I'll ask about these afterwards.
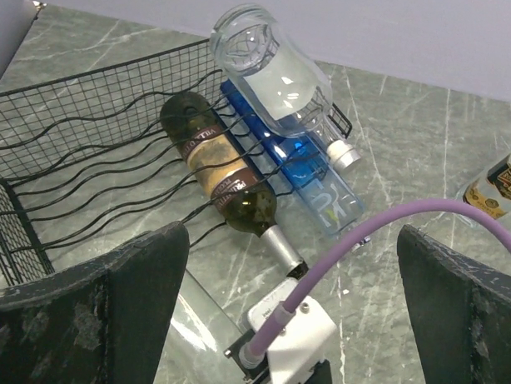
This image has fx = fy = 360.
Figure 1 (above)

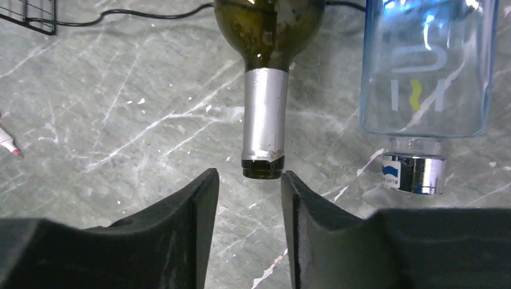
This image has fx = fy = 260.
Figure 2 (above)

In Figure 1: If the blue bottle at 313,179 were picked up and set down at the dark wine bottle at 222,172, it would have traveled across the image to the left.
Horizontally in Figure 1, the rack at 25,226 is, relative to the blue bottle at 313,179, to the left.
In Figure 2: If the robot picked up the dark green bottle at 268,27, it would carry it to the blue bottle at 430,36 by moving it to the right in the frame.
